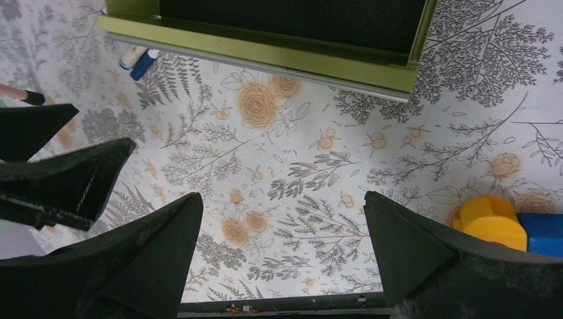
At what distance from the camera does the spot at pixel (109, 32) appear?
232 mm.
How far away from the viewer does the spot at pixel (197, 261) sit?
430 mm.
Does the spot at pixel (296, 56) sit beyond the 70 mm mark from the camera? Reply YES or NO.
YES.
